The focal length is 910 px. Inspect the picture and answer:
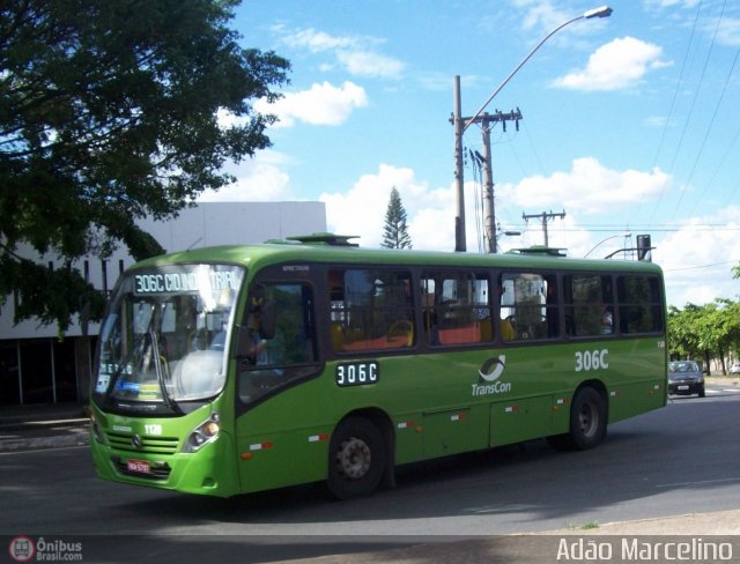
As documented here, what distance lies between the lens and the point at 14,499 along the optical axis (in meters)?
11.3

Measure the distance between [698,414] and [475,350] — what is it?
11.0 m

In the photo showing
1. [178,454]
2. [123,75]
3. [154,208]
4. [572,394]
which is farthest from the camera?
[154,208]

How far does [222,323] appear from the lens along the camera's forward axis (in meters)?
9.47

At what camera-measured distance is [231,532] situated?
913 cm

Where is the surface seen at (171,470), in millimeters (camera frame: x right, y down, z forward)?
(-2026, 1932, 9305)

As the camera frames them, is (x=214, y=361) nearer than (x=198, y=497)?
Yes

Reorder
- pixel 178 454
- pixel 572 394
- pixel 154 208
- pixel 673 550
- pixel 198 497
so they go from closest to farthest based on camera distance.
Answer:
1. pixel 673 550
2. pixel 178 454
3. pixel 198 497
4. pixel 572 394
5. pixel 154 208

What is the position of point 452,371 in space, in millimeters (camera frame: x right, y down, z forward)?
(1091, 1182, 12016)

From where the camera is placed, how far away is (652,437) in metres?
16.3

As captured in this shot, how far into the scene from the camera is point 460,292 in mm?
12469

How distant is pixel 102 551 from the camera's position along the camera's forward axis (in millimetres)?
8219

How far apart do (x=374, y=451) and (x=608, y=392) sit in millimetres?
5805

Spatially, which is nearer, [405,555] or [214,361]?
[405,555]

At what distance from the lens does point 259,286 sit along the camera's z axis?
979cm

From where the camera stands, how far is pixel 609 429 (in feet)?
59.7

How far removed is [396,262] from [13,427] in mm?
16547

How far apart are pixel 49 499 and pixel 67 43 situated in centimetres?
979

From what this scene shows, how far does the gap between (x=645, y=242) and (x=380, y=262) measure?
15.8 metres

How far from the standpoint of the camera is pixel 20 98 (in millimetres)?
18328

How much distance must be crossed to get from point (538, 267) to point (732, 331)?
5373cm

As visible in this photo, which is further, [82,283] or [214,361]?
[82,283]

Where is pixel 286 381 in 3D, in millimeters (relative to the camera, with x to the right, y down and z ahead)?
(-913, 1090, 9922)
